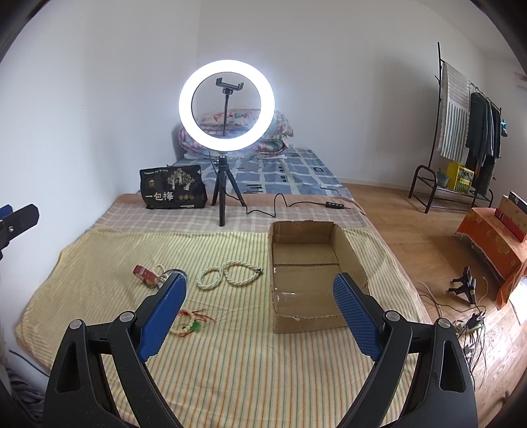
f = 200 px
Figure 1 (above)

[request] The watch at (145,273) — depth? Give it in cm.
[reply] 34.2
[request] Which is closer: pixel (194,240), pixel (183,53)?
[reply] pixel (194,240)
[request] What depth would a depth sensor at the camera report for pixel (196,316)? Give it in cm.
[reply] 32.3
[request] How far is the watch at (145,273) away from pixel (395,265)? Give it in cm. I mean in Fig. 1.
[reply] 58.1
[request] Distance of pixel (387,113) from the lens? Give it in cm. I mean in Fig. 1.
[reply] 144.9
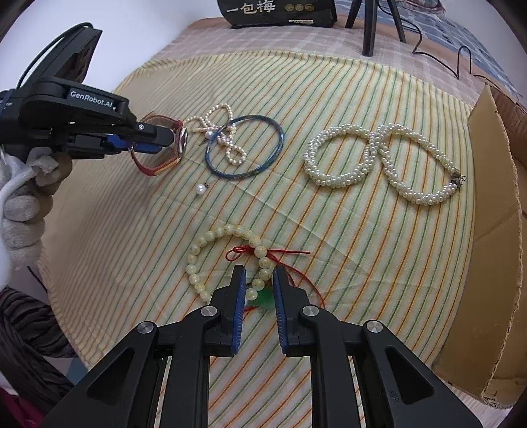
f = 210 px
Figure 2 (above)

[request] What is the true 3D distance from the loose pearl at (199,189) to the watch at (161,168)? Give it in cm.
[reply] 5.4
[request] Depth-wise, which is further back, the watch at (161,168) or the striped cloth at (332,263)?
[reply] watch
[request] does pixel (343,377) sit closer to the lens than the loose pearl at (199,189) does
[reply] yes
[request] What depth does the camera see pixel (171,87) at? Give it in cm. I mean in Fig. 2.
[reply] 25.1
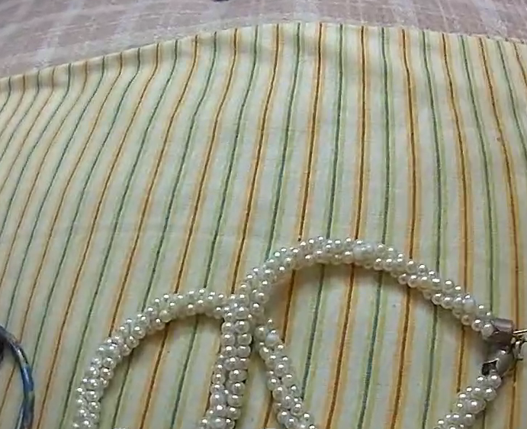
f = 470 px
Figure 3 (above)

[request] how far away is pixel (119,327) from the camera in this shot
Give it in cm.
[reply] 14.3
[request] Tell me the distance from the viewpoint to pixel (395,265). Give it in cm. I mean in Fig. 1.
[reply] 43.0
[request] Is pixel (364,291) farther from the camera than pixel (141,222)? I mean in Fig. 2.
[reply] no
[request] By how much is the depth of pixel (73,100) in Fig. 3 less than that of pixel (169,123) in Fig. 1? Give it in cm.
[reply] 89.5
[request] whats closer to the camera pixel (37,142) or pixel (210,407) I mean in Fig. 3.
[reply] pixel (210,407)
